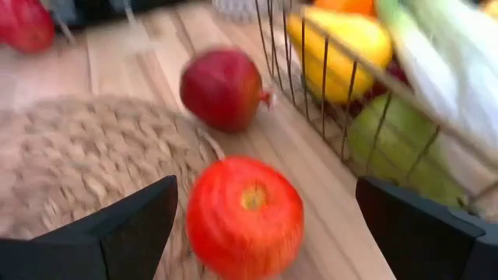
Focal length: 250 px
Where does the green pear lie, in centimetres, relative to the point between the gripper's closed fingertips? Use camera axes x right, y forward, z up. Answer: (9.4, 7.0, 1.3)
Using the camera's axis convention (x right, y forward, z up), give the vector in centimetres that goes from the gripper's fingertips to the darker apple. Answer: (-3.3, 10.9, 6.5)
